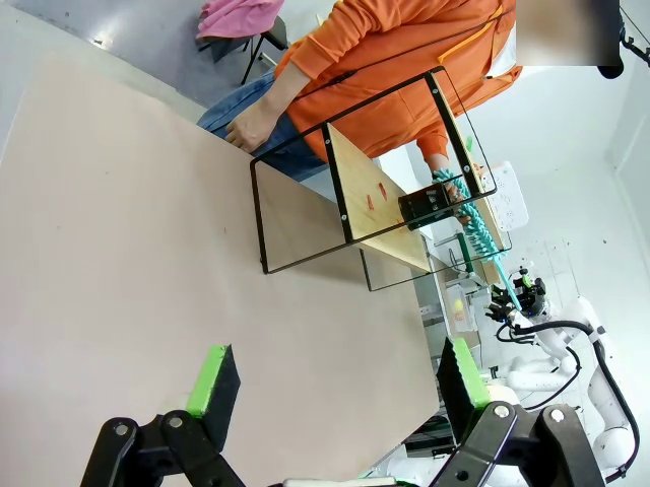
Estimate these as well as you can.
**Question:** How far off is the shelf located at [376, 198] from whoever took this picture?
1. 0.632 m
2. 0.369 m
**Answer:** 1. 0.632 m

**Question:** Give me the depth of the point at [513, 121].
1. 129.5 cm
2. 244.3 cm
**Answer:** 2. 244.3 cm

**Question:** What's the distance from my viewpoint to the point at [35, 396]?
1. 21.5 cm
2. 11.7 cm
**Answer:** 1. 21.5 cm

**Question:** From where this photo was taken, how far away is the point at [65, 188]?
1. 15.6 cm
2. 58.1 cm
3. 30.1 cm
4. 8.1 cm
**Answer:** 3. 30.1 cm

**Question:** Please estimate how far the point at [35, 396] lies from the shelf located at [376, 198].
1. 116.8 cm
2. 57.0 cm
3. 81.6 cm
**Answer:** 2. 57.0 cm

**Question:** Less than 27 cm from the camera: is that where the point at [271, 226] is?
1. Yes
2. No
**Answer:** 2. No

